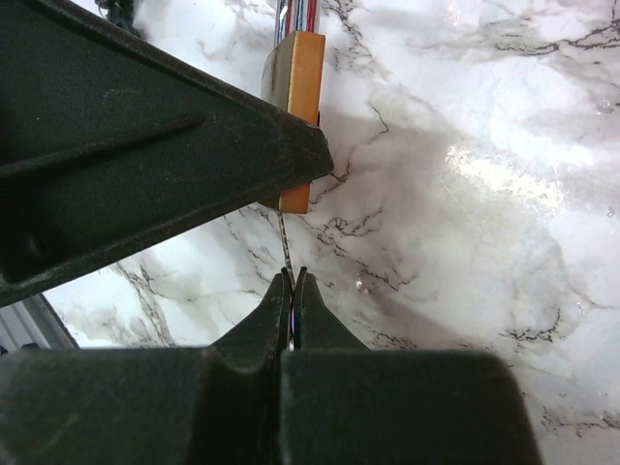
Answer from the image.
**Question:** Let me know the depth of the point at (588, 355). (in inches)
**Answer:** 5.0 in

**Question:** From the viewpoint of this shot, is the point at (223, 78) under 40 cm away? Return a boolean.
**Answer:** True

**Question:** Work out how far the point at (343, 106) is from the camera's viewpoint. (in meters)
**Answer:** 0.180 m

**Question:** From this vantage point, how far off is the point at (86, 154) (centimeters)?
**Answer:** 8.3 cm

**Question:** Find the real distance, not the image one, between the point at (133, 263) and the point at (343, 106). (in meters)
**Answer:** 0.190 m

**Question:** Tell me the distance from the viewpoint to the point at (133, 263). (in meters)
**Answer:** 0.273 m

